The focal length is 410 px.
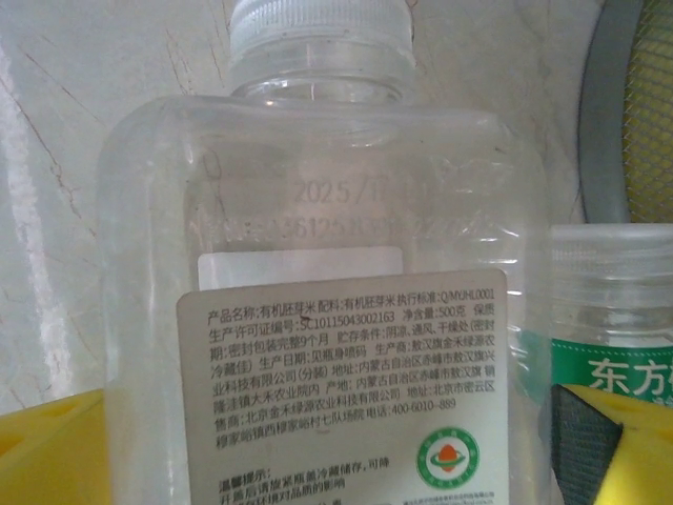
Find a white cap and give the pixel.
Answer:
(322, 42)

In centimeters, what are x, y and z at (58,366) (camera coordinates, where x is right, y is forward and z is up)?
(-7.2, 10.7, -3.0)

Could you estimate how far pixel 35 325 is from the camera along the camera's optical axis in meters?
0.106

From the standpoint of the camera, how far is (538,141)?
0.450 ft

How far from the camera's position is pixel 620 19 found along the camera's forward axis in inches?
5.16

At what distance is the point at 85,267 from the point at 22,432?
4.8cm

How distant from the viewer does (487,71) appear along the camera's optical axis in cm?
13.1

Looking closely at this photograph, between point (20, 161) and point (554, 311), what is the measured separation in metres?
0.140

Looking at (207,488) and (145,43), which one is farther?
(145,43)

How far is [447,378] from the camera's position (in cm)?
8.1

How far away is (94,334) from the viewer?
0.358 ft

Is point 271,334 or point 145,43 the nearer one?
point 271,334

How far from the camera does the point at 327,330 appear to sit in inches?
2.94

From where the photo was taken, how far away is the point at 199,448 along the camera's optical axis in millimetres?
70

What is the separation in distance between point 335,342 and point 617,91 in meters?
0.123

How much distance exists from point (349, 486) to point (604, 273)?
0.075 metres

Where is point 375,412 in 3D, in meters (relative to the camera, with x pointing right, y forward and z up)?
(0.008, 0.078, -0.030)
